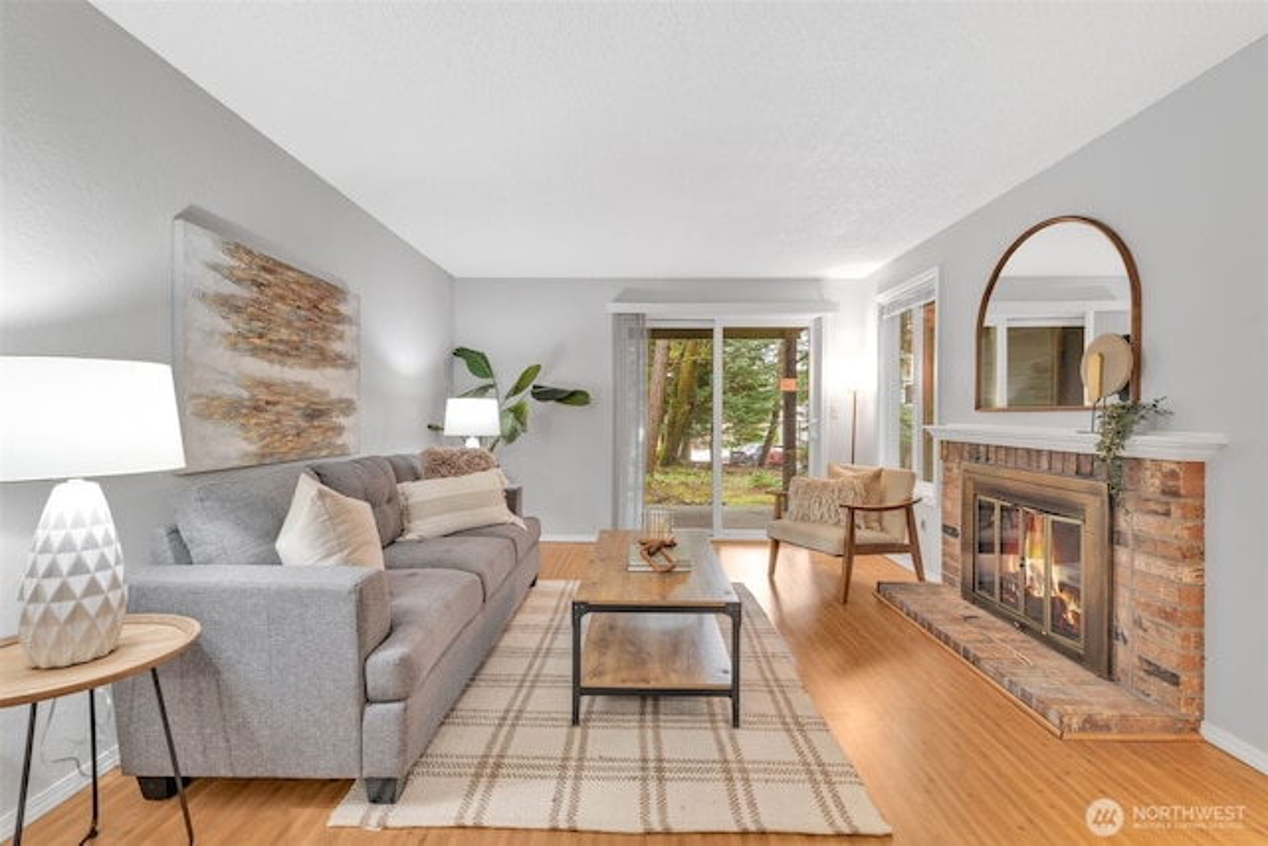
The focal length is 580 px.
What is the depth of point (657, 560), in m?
2.615
